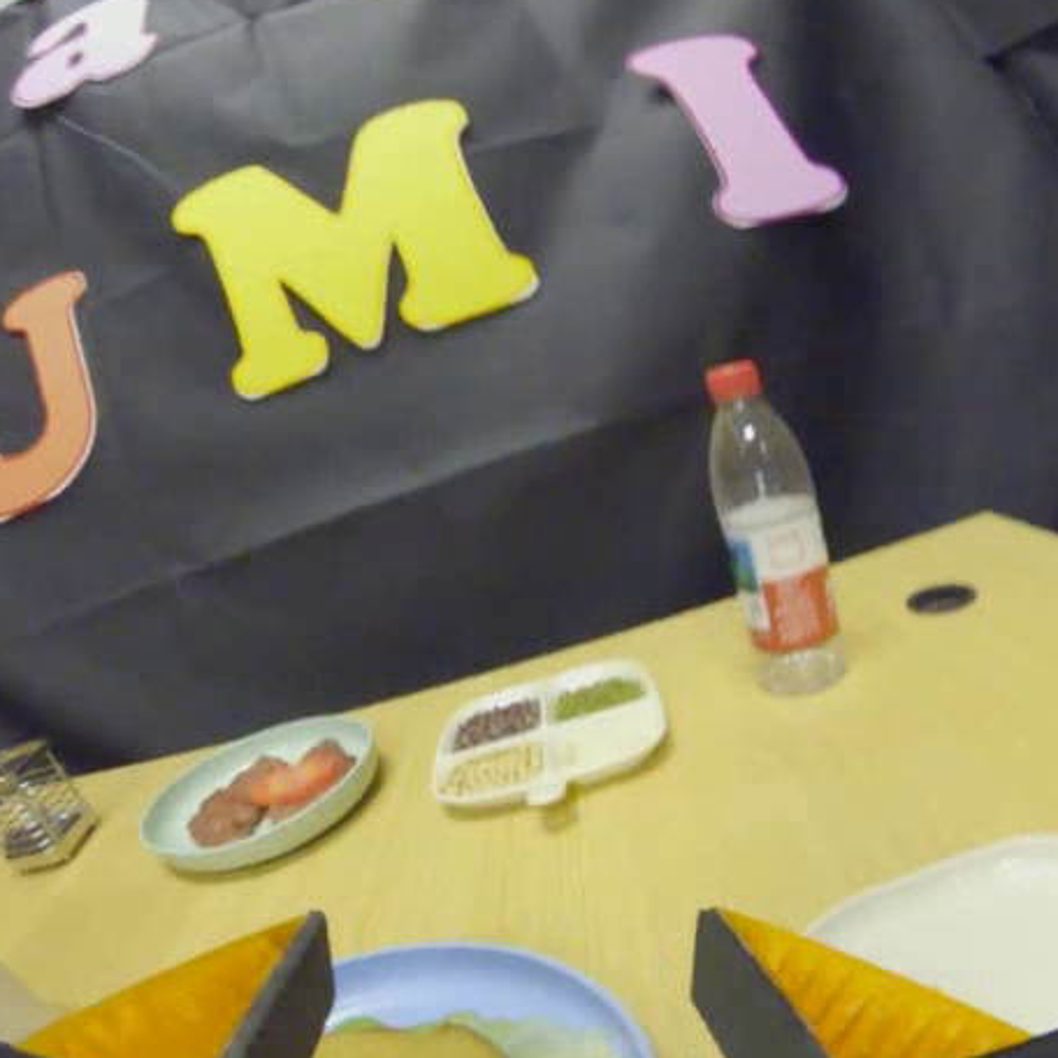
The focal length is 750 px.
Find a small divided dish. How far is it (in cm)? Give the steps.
Position in the image: (516, 750)
Opposite edges: (430, 773), (662, 706)
Size in pixels = √((662 − 430)² + (773 − 706)²) = 241 px
True size ≈ 16.4 cm
Depth = focal length × true size / size in pixels = 750 × 16.4 / 241 = 51.0 cm
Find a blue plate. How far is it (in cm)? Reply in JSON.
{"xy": [411, 982], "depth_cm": 27.3}
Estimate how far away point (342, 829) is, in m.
0.47
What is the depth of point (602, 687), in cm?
54.4
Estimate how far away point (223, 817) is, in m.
0.50
